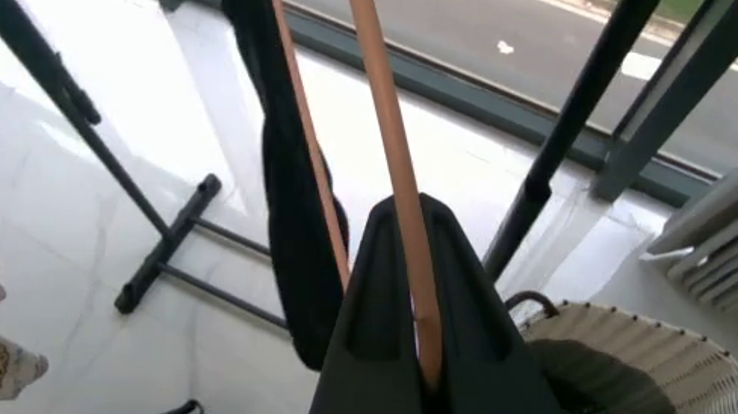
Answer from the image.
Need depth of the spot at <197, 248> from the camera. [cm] Looks like 131 centimeters.
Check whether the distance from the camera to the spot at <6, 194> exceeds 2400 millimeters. No.
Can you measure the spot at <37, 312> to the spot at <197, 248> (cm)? About 41 centimeters apart.
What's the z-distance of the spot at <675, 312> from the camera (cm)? About 124 centimeters from the camera.
